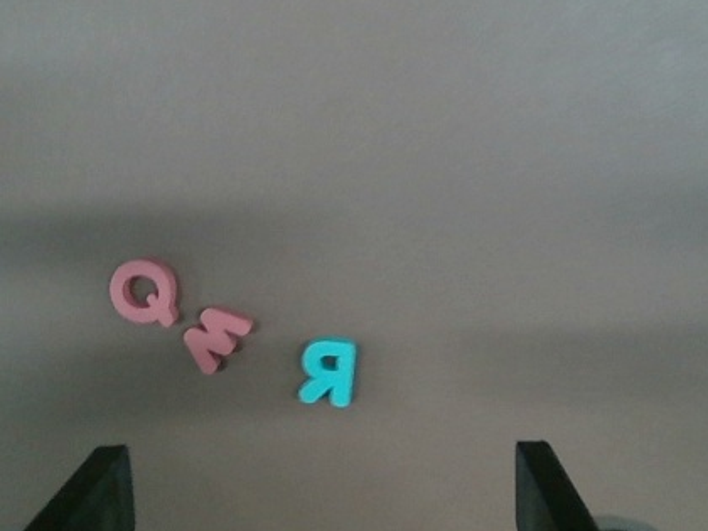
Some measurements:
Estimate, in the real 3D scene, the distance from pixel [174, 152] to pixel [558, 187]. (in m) about 0.190 m
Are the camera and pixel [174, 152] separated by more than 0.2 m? yes
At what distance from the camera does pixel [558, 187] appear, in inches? about 12.3 in
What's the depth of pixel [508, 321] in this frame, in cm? about 32.9 cm
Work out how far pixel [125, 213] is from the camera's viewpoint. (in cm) about 33.3 cm
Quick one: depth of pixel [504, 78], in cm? about 30.4 cm
